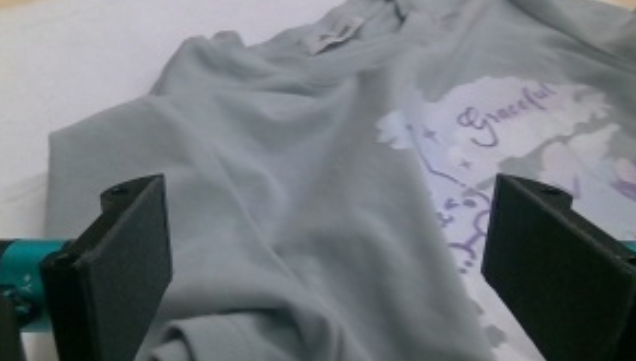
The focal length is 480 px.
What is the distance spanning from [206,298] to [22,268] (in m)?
0.089

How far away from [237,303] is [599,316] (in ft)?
0.361

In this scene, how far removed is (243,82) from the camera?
25.9 centimetres

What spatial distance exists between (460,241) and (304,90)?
0.115 meters

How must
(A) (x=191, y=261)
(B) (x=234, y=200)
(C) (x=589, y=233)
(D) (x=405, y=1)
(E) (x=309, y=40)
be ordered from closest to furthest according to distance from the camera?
(C) (x=589, y=233) < (A) (x=191, y=261) < (B) (x=234, y=200) < (E) (x=309, y=40) < (D) (x=405, y=1)

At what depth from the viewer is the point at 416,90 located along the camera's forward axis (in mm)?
285

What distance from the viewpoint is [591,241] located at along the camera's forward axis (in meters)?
0.082

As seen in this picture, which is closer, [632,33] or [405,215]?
[405,215]

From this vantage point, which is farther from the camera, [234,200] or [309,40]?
[309,40]

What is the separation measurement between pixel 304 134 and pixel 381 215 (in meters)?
0.064

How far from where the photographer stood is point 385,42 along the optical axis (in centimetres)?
31.0

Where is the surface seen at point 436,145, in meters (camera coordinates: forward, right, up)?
(0.262, 0.063, 0.019)

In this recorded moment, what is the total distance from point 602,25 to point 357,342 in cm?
35.6

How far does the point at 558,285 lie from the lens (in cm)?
8.8

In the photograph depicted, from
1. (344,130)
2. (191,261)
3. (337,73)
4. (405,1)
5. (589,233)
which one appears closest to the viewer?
(589,233)

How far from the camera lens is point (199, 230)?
0.606 ft

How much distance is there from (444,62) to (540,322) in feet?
0.830

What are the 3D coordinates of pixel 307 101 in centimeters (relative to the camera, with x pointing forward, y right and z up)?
(25.5, -0.6, 4.2)

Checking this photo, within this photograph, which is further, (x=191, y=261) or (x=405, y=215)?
(x=405, y=215)

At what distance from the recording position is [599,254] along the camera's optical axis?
0.079 meters

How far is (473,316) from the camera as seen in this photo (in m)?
0.172

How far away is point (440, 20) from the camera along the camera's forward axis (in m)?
0.357

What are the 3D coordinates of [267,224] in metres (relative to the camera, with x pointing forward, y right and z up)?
(0.201, -0.022, -0.019)
